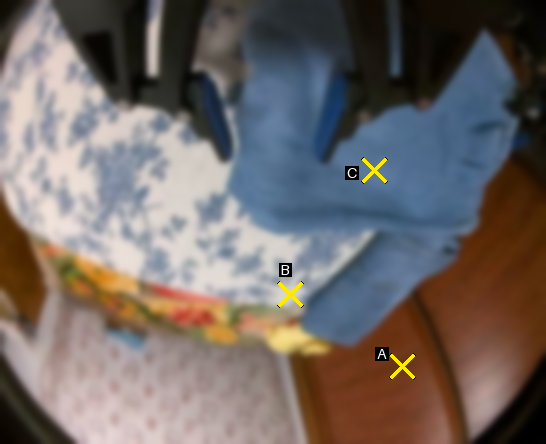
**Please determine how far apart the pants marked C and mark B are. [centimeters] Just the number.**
18.5

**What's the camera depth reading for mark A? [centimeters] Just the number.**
50.6

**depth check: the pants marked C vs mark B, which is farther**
mark B

